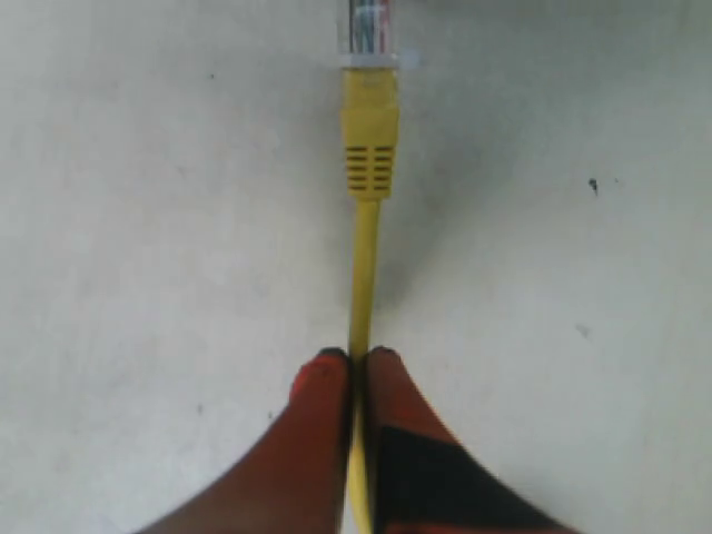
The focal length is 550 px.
Operator: Depth of the spot at (x=325, y=399) from the viewer? Tell me briefly.
Robot: Roughly 3.6 inches from the viewpoint.
Operator: How far into the scene is the spot at (x=436, y=357), counting from the camera? Tell me briefly.
Robot: About 5.9 inches.
Operator: Say how far the spot at (x=648, y=350) is from the spot at (x=296, y=458). Tell me briefly.
Robot: 4.7 inches or so.
Operator: Estimate the real-world distance between the spot at (x=325, y=399) and the spot at (x=39, y=375). Tell me briefly.
Robot: About 3.7 inches, straight-line.
Operator: Give me the depth of the spot at (x=648, y=350). Tell me briefly.
Robot: Roughly 6.1 inches from the viewpoint.
